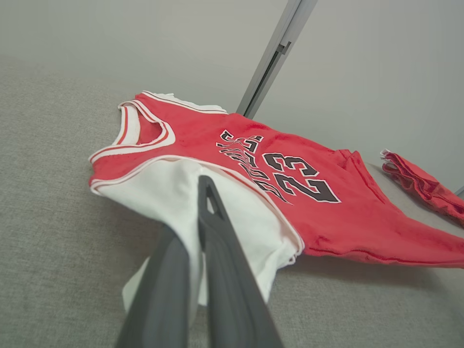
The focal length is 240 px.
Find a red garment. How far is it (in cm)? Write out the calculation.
Pixel: (414, 179)
Edges: (424, 201), (438, 181)
Span in the image = sqrt((438 - 424)^2 + (201 - 181)^2) = 24 px
Actual span ≈ 4.6 cm
Depth = focal length * actual span / span in the image = 240 * 4.6 / 24 = 46.0 cm
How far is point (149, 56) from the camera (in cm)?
66.7
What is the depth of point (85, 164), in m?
0.229
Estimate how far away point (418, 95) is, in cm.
75.9
